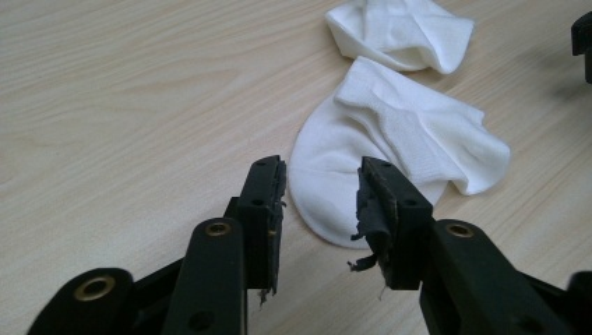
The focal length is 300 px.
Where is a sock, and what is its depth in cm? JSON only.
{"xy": [404, 32], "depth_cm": 18.8}
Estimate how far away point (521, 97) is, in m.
0.197
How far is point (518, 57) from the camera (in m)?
0.219
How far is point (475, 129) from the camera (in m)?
0.157
